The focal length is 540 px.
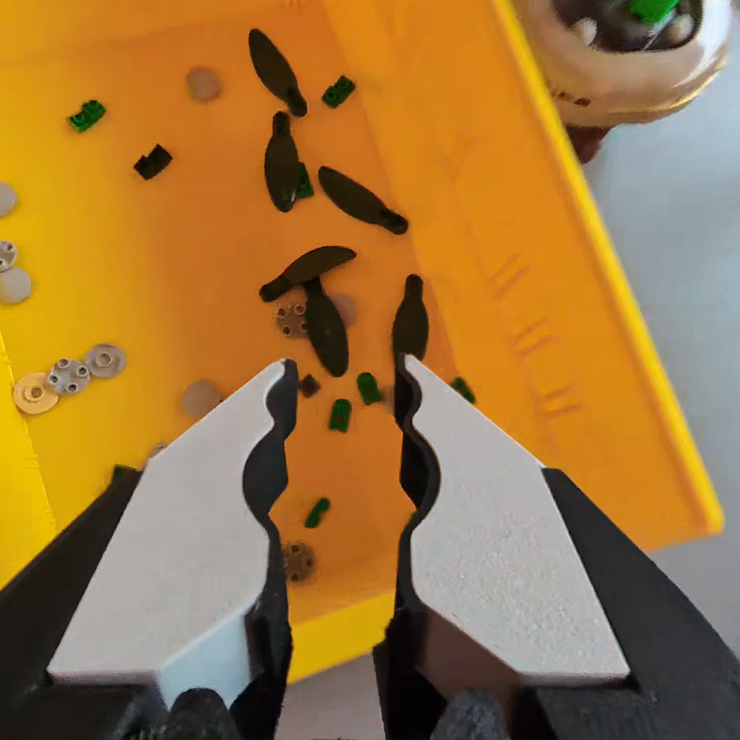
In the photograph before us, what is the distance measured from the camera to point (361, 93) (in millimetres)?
262

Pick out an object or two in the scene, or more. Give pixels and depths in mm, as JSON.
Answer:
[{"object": "open yellow bin", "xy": [527, 215], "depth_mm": 173}, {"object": "tan pot", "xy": [631, 76], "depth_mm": 225}]

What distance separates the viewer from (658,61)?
226 millimetres

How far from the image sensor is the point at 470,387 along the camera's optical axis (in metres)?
0.238

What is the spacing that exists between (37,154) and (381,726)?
28.7 centimetres

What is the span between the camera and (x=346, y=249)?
0.244 metres

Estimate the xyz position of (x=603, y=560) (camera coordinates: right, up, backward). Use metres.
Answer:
(0.033, -0.028, -0.077)

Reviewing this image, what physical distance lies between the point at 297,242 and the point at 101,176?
9.1 cm

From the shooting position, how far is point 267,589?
71 mm

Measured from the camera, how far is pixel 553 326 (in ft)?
0.568

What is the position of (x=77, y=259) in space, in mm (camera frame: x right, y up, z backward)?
(-127, 47, -233)

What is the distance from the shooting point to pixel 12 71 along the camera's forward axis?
0.248 metres

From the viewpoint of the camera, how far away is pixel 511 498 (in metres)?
0.088
